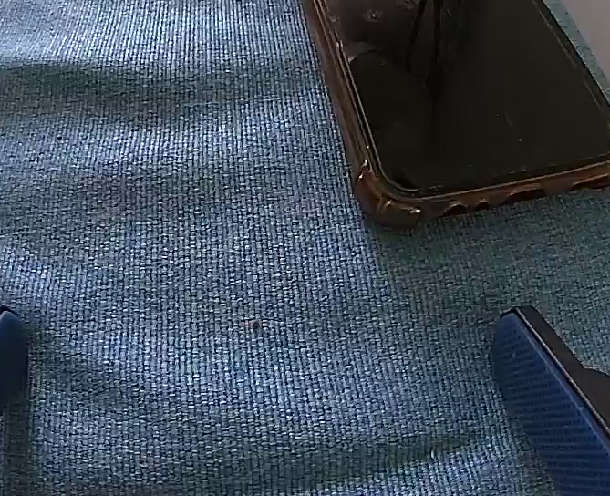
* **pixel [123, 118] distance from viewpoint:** 14.0 cm.
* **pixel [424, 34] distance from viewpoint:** 15.1 cm.
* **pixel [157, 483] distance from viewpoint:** 10.1 cm.
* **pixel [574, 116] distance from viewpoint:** 13.8 cm.
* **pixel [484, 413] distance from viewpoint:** 11.1 cm.
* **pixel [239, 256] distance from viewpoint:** 12.5 cm.
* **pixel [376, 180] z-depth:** 12.8 cm.
